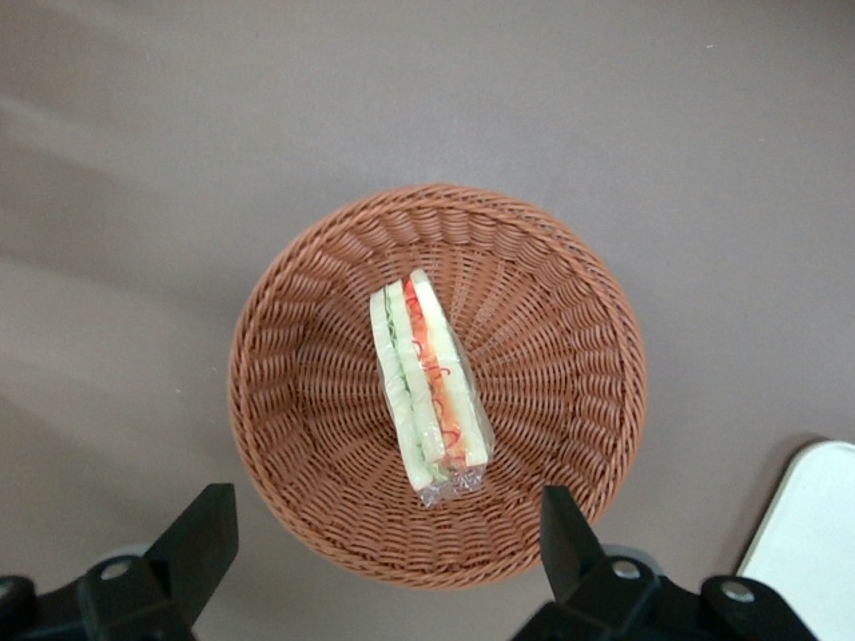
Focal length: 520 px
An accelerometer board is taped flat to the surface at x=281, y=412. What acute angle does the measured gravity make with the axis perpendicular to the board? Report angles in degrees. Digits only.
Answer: 61
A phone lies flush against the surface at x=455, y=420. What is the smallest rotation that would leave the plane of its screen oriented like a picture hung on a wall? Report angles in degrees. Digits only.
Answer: 53
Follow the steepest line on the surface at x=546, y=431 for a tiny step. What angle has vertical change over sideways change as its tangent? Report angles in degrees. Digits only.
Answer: 3
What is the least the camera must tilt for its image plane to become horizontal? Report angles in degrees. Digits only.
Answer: 8
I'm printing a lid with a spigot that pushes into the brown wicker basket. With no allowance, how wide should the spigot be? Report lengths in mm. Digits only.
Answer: 273
